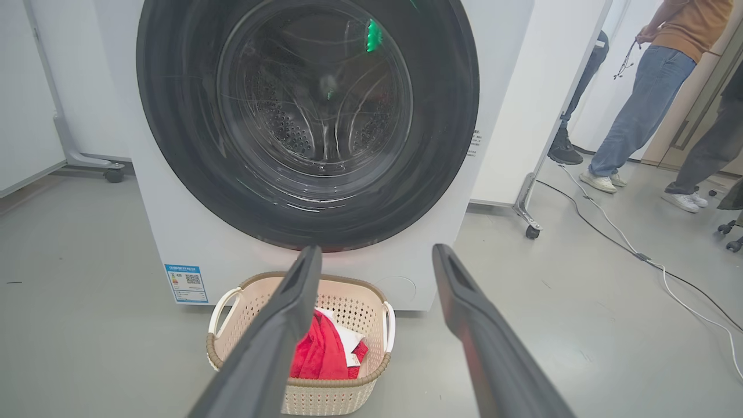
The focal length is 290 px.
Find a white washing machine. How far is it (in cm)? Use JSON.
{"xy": [310, 106], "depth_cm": 44.6}
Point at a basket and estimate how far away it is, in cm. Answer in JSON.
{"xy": [349, 296], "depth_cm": 54.7}
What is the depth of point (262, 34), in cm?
37.6
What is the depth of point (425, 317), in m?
0.73
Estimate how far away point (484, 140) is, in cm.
46.6
